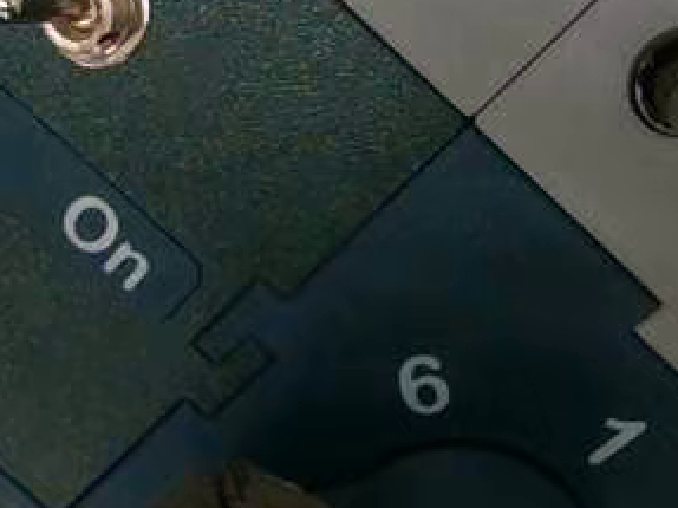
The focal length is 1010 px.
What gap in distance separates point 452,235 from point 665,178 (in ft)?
0.091

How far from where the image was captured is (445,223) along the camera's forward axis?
14.6 centimetres

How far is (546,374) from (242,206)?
5.0 centimetres

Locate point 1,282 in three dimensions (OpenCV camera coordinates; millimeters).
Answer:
(-55, 4, 157)

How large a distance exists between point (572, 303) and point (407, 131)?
0.034 metres

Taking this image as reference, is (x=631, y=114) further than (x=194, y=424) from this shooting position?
No

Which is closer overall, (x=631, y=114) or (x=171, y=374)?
(x=631, y=114)

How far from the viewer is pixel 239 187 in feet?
0.483

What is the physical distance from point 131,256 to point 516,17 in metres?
0.064

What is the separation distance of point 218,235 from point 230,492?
1.66 inches

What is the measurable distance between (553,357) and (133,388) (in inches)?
2.55

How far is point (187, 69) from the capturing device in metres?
0.142

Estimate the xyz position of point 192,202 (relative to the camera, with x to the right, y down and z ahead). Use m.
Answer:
(-0.022, -0.008, 0.149)

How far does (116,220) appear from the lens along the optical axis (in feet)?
0.496

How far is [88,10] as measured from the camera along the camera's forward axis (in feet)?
0.441

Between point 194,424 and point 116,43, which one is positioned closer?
point 116,43

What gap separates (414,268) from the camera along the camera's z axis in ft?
0.487

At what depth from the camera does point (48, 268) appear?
155 millimetres

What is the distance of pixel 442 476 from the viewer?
150mm

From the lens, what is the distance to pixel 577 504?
0.156 meters

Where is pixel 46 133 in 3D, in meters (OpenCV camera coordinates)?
(-0.044, -0.018, 0.147)
